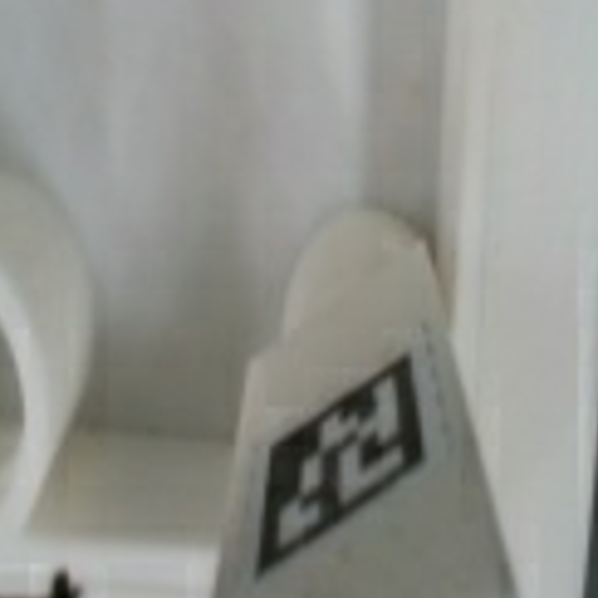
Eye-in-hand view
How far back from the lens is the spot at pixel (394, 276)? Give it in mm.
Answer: 123 mm.
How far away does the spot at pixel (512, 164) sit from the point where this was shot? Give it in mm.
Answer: 122 mm.
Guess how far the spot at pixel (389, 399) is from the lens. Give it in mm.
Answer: 98 mm.
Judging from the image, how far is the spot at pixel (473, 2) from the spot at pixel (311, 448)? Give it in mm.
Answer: 49 mm.
